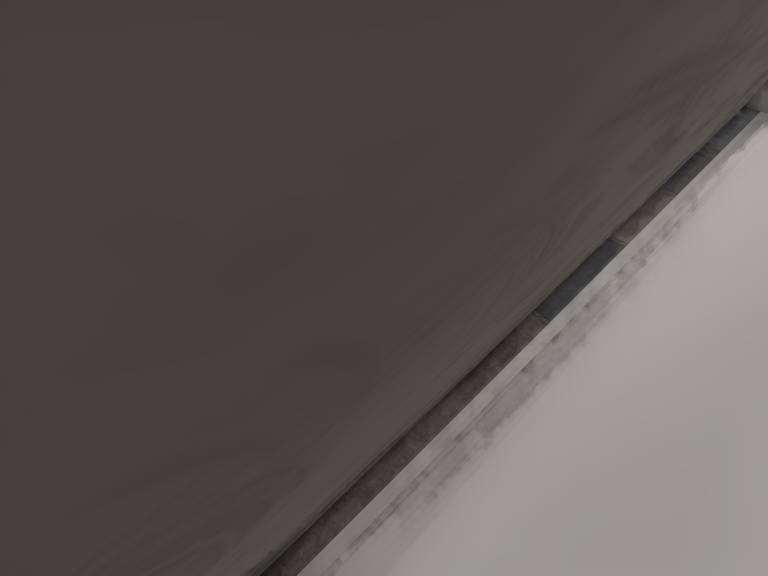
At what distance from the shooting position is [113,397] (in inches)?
6.14

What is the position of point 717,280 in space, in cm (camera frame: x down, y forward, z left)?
(-0.4, 13.8, -15.7)

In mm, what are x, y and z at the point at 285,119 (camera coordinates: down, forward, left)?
(-70, 122, 41)

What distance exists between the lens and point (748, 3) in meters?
0.46

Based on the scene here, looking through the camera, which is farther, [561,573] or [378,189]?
[378,189]

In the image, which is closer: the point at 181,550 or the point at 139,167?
the point at 139,167

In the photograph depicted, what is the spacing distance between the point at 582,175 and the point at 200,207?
1.819 ft

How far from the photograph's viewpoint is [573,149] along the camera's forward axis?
371mm

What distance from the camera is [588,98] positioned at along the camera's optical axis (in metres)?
0.30

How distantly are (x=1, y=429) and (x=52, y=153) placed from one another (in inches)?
5.10

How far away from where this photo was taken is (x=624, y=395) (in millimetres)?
118

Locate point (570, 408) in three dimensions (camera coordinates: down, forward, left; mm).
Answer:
(68, 167, -105)

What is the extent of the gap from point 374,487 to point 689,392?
1513 millimetres

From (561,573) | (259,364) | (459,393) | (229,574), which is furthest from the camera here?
(459,393)

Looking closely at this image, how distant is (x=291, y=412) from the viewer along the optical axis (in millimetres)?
327

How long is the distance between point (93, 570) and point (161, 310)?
313 mm

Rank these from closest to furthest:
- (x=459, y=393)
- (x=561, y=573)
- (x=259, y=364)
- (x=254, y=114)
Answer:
(x=561, y=573) → (x=254, y=114) → (x=259, y=364) → (x=459, y=393)

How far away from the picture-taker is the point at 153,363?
15.9 cm

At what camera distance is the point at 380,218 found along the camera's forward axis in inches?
8.11

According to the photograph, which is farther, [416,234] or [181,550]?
[181,550]

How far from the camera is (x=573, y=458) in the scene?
0.357ft

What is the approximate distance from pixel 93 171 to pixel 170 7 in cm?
5.4

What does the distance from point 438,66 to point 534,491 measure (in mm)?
201
